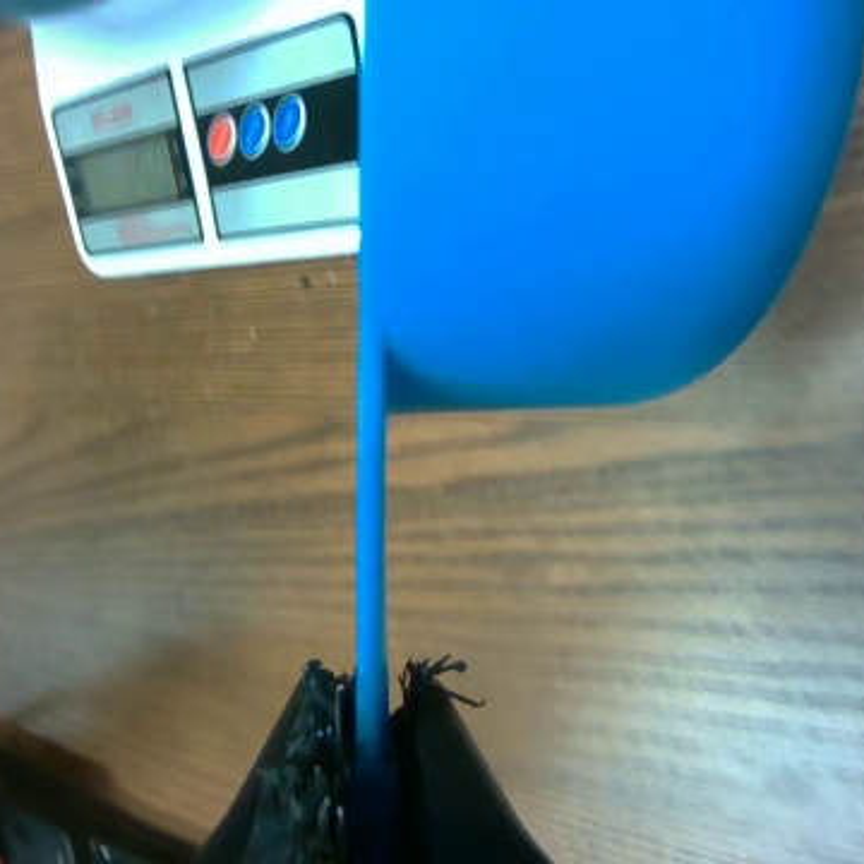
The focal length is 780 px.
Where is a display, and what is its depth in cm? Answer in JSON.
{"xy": [126, 178], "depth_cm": 27.3}
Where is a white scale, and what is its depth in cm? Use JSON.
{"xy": [195, 87], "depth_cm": 24.3}
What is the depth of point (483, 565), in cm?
24.0
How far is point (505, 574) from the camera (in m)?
0.237
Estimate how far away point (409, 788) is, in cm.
6.9
